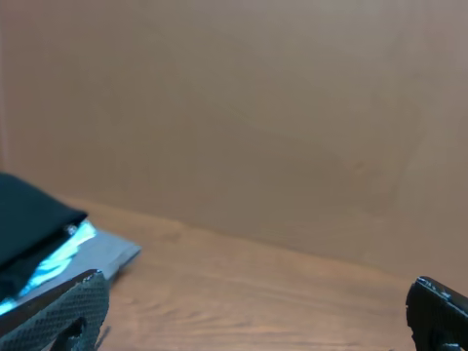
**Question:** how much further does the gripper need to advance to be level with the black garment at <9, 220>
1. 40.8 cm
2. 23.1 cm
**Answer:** 2

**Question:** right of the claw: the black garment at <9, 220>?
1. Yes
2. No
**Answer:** 2

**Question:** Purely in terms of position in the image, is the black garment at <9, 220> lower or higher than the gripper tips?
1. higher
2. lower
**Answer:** 1

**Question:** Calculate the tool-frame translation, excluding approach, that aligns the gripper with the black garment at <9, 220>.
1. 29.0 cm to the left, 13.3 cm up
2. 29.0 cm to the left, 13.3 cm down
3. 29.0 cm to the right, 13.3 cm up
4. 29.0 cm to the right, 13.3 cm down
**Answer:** 2

